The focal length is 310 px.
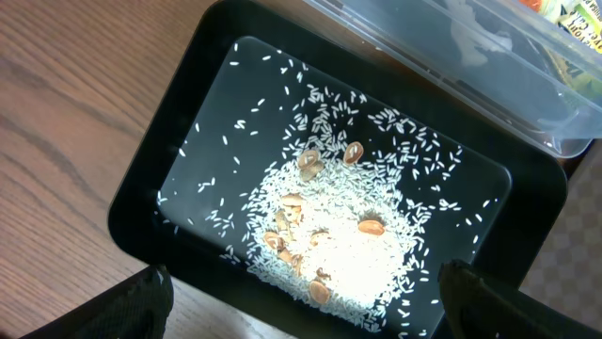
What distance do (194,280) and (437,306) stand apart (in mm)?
189

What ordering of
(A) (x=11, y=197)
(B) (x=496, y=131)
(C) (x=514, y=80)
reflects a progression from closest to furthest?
1. (C) (x=514, y=80)
2. (B) (x=496, y=131)
3. (A) (x=11, y=197)

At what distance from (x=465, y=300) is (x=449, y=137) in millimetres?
189

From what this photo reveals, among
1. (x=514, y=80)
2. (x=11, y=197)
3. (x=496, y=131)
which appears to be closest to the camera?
(x=514, y=80)

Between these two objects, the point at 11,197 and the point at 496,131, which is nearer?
the point at 496,131

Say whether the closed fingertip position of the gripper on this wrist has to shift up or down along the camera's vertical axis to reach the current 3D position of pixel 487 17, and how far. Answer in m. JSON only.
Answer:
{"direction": "up", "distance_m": 0.109}

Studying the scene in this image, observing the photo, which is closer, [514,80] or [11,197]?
[514,80]

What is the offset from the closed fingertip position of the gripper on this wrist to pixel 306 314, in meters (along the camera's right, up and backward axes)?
(0.003, -0.077, -0.138)

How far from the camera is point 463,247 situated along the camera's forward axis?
0.794 ft

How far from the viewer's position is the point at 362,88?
9.23 inches

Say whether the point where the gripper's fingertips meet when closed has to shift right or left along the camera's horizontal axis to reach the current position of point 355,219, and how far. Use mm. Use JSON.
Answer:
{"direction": "right", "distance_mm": 41}

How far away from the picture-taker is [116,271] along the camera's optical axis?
0.805 feet

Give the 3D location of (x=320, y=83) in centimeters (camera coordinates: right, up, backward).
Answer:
(1.3, 6.7, -23.6)

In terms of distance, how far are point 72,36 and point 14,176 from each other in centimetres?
12.1

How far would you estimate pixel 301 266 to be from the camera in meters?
0.239

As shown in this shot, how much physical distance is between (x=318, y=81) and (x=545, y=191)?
18.1cm

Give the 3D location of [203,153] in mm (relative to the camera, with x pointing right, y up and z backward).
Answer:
(-78, 13, -238)

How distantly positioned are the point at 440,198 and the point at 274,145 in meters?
0.137

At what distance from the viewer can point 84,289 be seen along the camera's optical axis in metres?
0.246

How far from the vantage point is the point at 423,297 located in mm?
243

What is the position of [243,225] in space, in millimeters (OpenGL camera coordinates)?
(-47, -43, -240)

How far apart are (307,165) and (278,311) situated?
110 millimetres

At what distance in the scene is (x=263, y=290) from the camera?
0.235 metres

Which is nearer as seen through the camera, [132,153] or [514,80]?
[514,80]

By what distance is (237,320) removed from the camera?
24.7 cm

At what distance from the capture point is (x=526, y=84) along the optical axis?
0.193m

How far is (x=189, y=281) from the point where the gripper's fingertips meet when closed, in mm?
138
